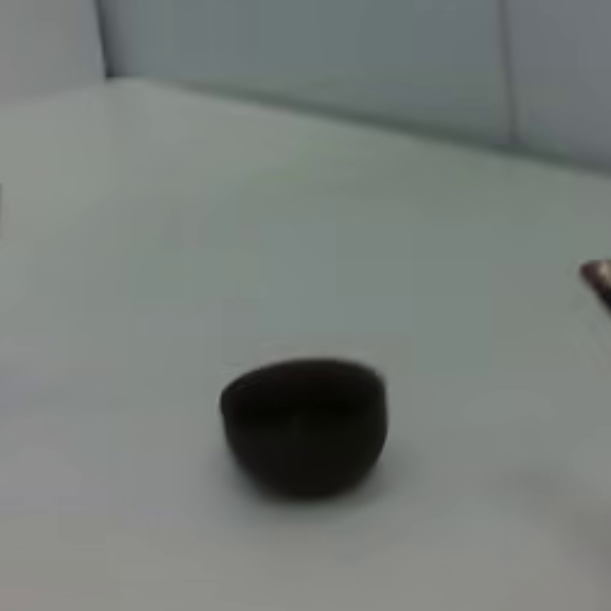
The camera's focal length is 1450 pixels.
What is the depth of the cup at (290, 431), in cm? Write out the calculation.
Real span ≈ 4.8 cm
Endpoints: (224, 437), (385, 423)
Apparent span = √((385 − 224)² + (437 − 423)²) = 162 px
Depth = focal length × real span / apparent span = 1450 × 4.8 / 162 = 43.0 cm
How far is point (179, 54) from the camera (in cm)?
100.3
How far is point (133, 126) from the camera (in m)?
0.926
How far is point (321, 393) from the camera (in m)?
0.450
